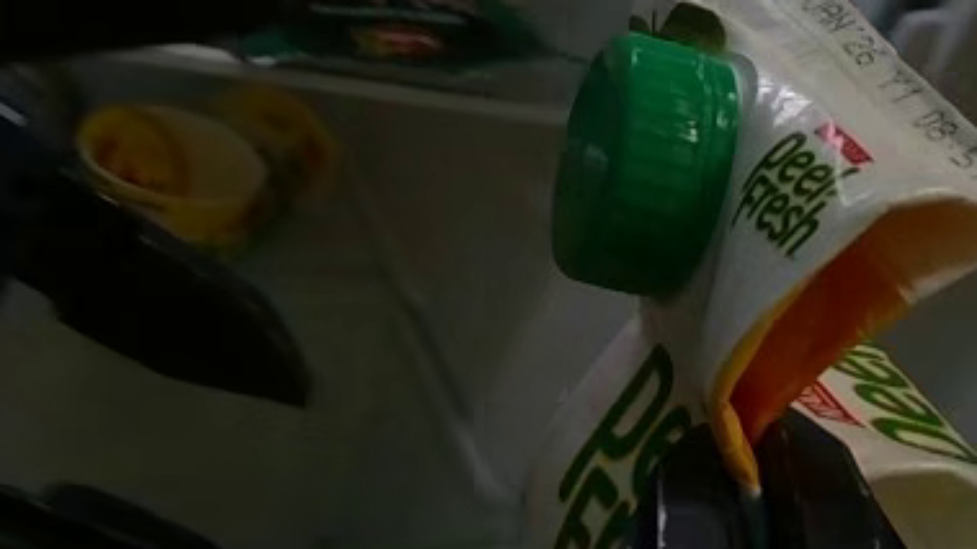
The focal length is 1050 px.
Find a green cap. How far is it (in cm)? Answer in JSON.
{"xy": [658, 104], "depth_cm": 10.1}
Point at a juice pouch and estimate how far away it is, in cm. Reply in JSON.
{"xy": [766, 176], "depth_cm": 9.6}
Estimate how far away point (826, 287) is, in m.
0.10
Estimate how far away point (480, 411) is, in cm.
51.5
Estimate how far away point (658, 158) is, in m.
0.10
